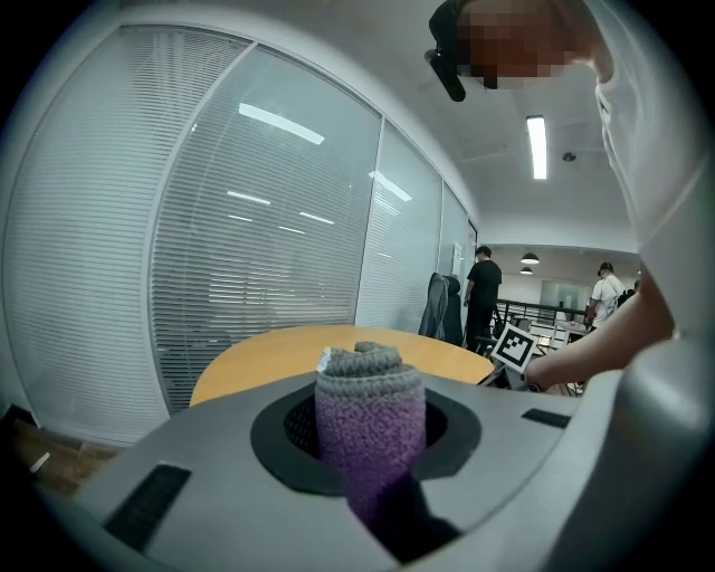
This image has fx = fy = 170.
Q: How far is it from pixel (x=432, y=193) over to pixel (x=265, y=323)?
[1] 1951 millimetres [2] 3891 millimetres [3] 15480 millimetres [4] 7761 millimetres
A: 1
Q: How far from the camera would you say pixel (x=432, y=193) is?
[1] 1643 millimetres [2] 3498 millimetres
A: 1
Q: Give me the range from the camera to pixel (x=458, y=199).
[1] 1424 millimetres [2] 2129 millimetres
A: 2
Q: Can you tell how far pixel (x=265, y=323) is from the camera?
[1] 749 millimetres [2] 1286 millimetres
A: 1
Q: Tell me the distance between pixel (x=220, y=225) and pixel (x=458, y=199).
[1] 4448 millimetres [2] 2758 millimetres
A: 2
